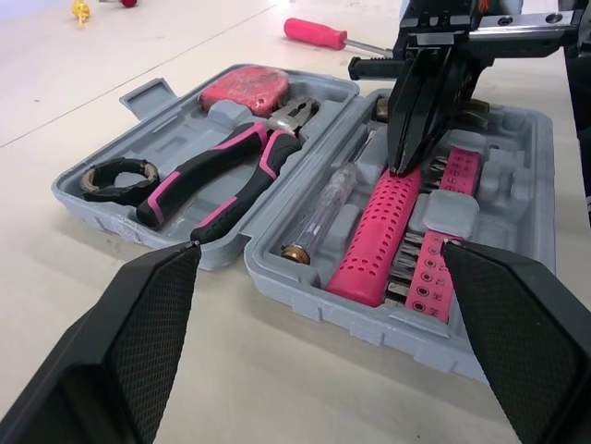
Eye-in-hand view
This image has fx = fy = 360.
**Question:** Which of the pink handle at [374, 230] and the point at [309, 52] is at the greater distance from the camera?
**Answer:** Looks like the point at [309, 52].

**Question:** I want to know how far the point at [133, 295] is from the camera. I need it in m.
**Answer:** Around 0.066 metres.

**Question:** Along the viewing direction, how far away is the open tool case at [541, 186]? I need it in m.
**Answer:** Approximately 0.182 metres.

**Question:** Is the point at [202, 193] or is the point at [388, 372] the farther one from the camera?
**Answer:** The more distant is the point at [202, 193].

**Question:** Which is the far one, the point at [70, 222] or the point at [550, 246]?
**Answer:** The point at [70, 222] is the farther one.

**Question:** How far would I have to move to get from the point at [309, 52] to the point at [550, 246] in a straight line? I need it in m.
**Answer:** It comes to 0.328 metres.

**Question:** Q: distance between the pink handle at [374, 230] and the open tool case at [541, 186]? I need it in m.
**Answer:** Best guess: 0.095 metres.

